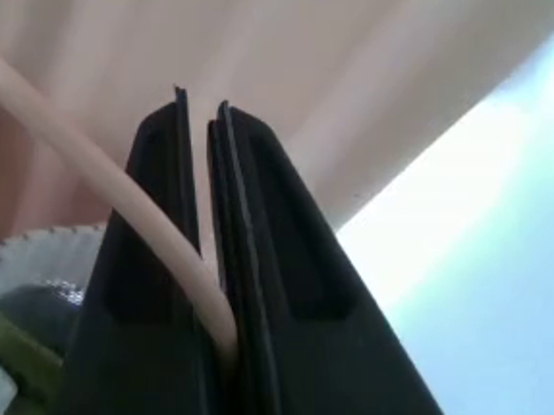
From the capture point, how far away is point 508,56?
0.830m

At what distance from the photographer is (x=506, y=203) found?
0.866 metres

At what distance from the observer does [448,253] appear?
36.80 inches

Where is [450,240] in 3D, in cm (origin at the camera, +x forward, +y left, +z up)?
(93.1, -23.3, -4.3)

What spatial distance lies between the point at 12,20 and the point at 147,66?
0.609 feet

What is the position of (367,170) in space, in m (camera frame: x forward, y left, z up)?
(1.007, -0.135, 0.058)

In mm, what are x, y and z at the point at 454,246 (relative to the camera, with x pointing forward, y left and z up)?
(926, -237, -50)

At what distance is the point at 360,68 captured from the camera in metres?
0.843

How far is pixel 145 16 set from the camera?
2.320ft

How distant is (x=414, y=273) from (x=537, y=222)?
0.198 meters

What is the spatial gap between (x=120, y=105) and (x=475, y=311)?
1.800ft

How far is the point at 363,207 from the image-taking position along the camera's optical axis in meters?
1.054

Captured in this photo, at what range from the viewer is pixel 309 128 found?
36.70 inches

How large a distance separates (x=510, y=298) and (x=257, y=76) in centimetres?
42.7

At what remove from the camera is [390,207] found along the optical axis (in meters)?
1.006

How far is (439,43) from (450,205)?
0.233 metres

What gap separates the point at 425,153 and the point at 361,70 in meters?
0.177

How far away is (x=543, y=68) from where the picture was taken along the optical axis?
2.668 ft
